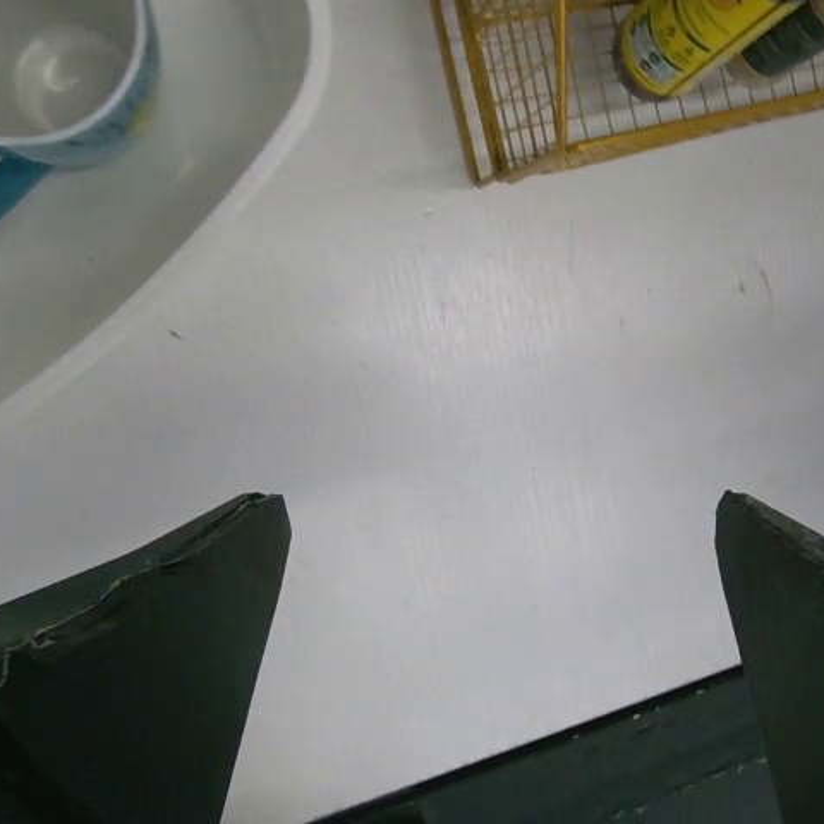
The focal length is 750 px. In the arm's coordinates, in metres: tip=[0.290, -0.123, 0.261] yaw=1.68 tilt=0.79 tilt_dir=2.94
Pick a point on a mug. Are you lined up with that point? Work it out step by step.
Mug: pixel (23, 72)
Going straight down, the gripper lands at: (366, 396)
Gap right in the image ≈ -0.141 m
Gap up in the image ≈ 0.143 m
Image right, in the arm's axes = (cos(yaw), sin(yaw)) = (cos(1.68), sin(1.68)) = (-0.109, 0.994)
Image up, in the arm's axes = (-sin(yaw), cos(yaw)) = (-0.994, -0.109)
Move = gap right * image right + gap up * image up = -0.141 * (-0.109, 0.994) + 0.143 * (-0.994, -0.109) = (-0.127, -0.156) m
New position = tip + move = (0.290, -0.123) + (-0.127, -0.156) = (0.163, -0.279) m
Distance to move = sqrt((-0.127)^2 + (-0.156)^2) = 0.201 m
Lined up (within 0.02 m)? 0.201 >= 0.02, so no
